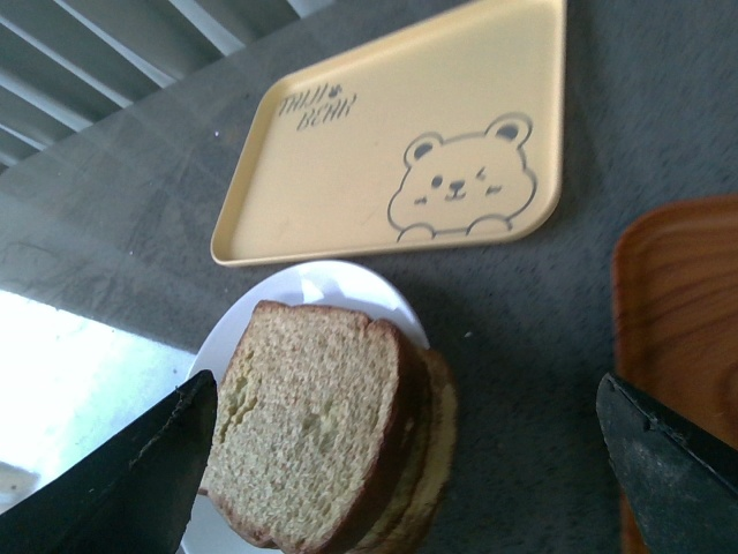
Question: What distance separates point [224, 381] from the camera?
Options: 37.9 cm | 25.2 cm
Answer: 25.2 cm

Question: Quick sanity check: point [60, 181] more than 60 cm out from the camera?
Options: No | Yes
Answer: Yes

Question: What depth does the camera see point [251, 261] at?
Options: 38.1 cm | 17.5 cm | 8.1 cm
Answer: 38.1 cm

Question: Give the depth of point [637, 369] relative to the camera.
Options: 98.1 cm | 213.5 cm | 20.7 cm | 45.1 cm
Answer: 20.7 cm

